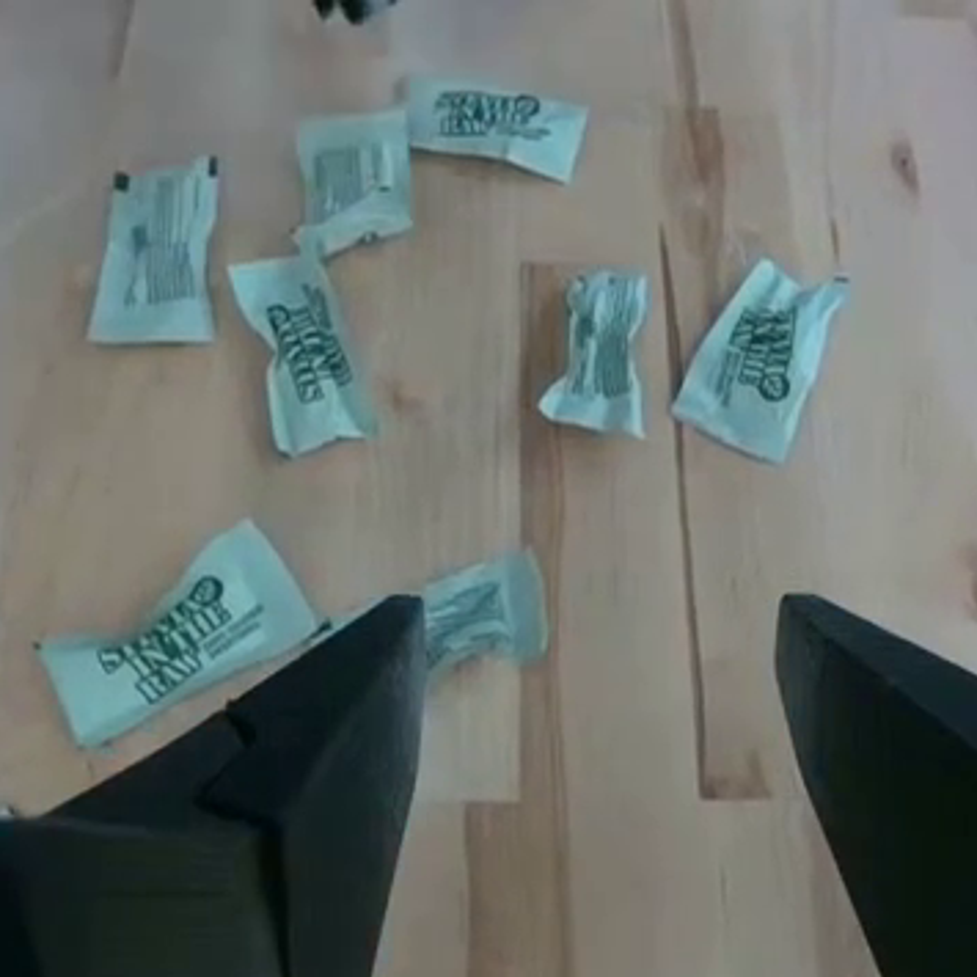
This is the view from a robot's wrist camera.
Which way could the stray packet near (152, 304) slide in the image and risk hitting the pale green packet near (752, 370), right or left?
(A) left (B) right
B
If I poke the stray packet near (152, 304) on its right side, will it slide toward the centre of the photo?
(A) yes (B) no
B
Should a planner that only sees the right half of the picture be able to grasp the pale green packet near (752, 370)?
(A) yes (B) no
A
